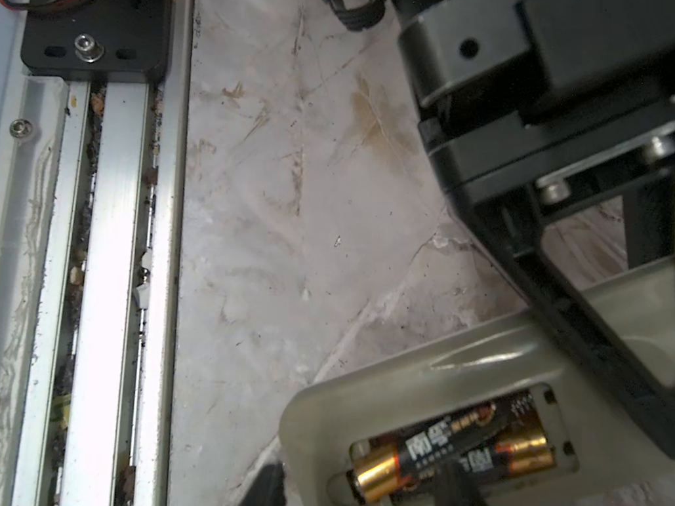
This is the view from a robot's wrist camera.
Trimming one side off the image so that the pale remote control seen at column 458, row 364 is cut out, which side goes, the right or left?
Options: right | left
right
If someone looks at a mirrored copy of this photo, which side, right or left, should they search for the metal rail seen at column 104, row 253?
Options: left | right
right
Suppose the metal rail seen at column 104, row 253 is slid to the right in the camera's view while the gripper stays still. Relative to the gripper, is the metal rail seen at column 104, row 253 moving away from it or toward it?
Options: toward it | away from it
toward it
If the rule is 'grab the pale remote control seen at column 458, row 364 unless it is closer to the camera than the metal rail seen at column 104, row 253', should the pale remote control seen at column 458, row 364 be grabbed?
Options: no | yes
no
